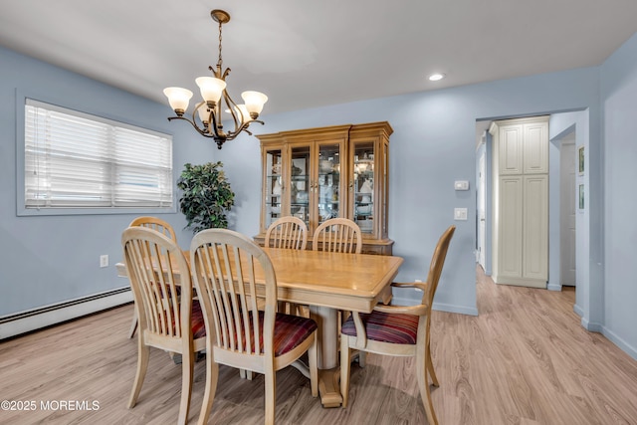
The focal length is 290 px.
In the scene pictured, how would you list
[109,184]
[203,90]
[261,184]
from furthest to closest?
[261,184]
[109,184]
[203,90]

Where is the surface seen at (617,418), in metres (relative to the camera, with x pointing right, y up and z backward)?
(1.59, -1.09, -1.56)

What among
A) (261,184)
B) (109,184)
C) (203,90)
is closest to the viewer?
(203,90)

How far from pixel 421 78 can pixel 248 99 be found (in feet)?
5.98

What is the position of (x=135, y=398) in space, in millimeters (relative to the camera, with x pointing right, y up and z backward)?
(-1020, -1039, -1643)

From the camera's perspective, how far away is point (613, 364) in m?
2.09

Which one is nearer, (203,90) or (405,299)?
(203,90)

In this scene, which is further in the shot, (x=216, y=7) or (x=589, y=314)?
(x=589, y=314)

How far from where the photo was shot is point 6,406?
5.36 feet

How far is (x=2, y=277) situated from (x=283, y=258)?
2.36 meters

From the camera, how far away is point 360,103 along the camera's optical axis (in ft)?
11.8

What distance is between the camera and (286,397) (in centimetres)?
172

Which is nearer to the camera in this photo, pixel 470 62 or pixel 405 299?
pixel 470 62

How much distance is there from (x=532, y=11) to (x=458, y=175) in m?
1.54

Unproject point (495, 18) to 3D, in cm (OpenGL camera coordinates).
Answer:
(120, 132, -200)

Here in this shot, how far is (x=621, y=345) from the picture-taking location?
2.33 meters

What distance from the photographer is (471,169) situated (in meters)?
3.11

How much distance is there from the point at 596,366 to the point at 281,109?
12.9ft

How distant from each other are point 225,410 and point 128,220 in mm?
2632

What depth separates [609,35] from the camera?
221cm

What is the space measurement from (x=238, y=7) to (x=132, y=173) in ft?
7.95

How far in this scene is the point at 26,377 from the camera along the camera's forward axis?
1907 mm

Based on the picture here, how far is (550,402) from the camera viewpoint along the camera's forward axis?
1.69m
